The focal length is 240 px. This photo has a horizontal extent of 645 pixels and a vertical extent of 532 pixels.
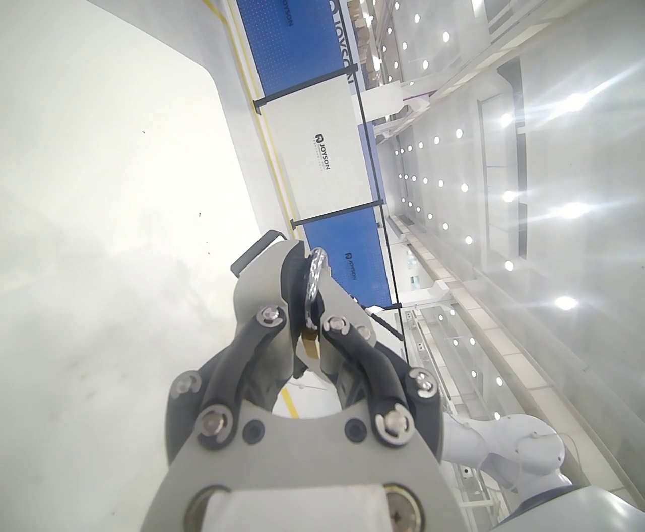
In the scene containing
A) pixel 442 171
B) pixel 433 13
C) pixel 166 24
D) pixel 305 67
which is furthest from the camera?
pixel 442 171

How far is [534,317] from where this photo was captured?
14.213 feet

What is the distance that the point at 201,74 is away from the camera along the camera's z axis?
44.7 cm

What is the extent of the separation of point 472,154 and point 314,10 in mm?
4547

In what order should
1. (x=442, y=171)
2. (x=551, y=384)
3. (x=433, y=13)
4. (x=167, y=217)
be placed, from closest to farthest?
(x=167, y=217) → (x=551, y=384) → (x=433, y=13) → (x=442, y=171)

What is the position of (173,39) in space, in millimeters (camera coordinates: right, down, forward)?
(-918, -1482, 1454)

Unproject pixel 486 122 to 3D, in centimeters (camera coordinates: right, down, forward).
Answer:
(339.8, -281.1, 450.1)

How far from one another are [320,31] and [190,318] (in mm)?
3036

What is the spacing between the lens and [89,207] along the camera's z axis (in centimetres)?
22.0

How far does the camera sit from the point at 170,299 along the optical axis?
0.30 m

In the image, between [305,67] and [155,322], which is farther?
[305,67]

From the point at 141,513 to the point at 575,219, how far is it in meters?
5.00

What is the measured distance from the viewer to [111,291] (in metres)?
0.23

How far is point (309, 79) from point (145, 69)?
2690 mm

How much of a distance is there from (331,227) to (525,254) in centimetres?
390.9

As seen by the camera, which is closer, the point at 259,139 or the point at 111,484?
the point at 111,484

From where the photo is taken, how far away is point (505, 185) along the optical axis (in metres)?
4.42

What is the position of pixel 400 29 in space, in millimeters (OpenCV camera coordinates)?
(2217, -5998, 5731)

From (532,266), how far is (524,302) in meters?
0.78

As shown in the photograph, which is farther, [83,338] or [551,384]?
[551,384]

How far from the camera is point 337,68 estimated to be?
234.8 centimetres

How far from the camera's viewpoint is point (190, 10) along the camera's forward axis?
1686 millimetres

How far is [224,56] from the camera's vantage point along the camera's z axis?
84.43 inches
